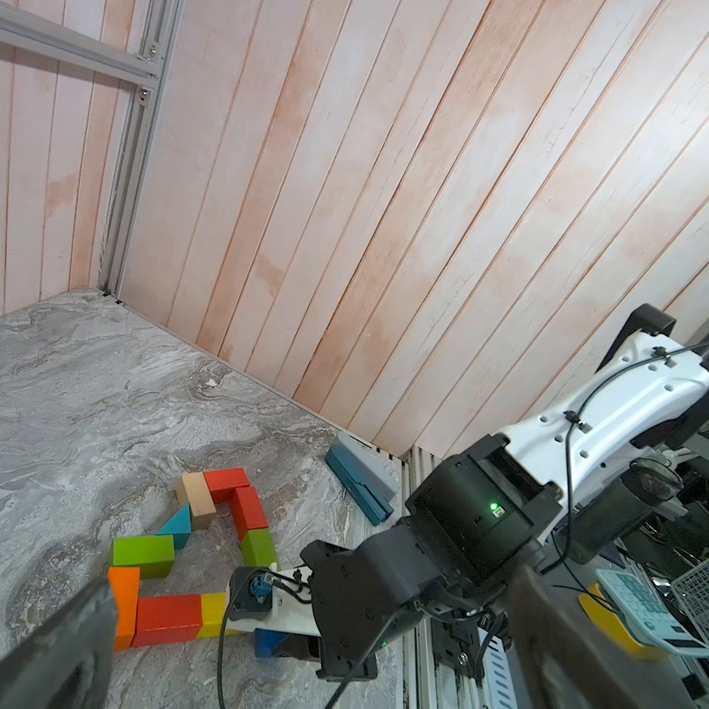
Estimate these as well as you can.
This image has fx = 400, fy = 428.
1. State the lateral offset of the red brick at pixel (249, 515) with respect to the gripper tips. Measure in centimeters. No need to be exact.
8 cm left, more or less.
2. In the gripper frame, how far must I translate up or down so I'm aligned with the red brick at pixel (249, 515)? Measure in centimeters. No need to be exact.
It's 30 cm down.
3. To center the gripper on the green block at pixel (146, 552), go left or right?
The green block at pixel (146, 552)? left.
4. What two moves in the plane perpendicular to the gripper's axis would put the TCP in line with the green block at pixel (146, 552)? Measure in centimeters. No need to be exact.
It's 17 cm left and 26 cm down.
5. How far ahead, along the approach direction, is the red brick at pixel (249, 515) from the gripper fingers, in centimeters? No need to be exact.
Roughly 31 cm ahead of the tips.
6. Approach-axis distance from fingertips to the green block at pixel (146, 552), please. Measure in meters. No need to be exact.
Approx. 0.22 m.
